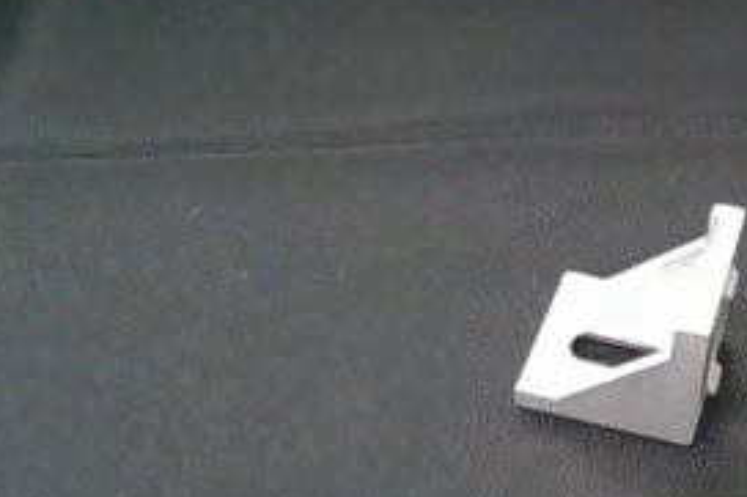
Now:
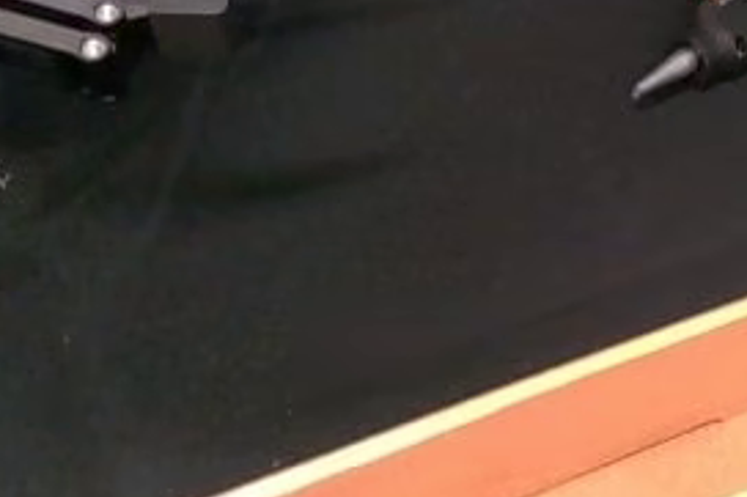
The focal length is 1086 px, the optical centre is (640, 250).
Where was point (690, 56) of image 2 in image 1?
out of view
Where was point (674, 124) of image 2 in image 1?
out of view
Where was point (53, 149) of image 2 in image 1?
out of view
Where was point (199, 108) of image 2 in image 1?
out of view
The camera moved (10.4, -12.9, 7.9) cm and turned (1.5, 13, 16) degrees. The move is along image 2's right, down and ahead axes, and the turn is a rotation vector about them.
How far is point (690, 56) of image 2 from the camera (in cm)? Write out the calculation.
In image 1: out of view, so can't triangulate
Depth ≈ 38.1 cm
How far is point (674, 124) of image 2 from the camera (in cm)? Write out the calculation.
In image 1: out of view, so can't triangulate
Depth ≈ 37.6 cm
